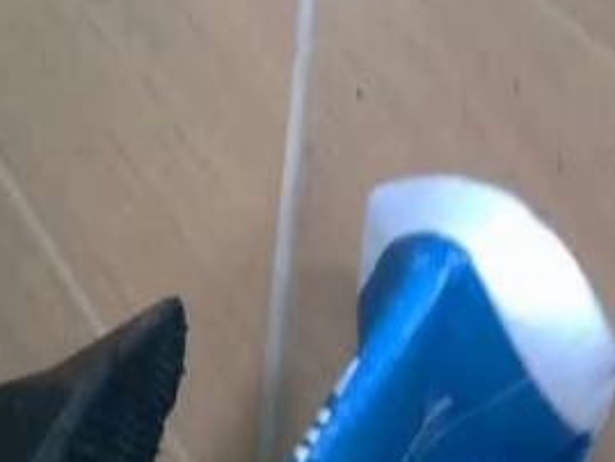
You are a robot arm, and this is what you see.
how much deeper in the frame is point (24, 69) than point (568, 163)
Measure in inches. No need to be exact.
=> 2
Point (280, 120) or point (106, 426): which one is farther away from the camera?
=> point (280, 120)
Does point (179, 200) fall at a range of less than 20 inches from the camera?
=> Yes
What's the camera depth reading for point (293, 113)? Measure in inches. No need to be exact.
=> 9
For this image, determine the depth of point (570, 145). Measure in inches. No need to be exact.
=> 8
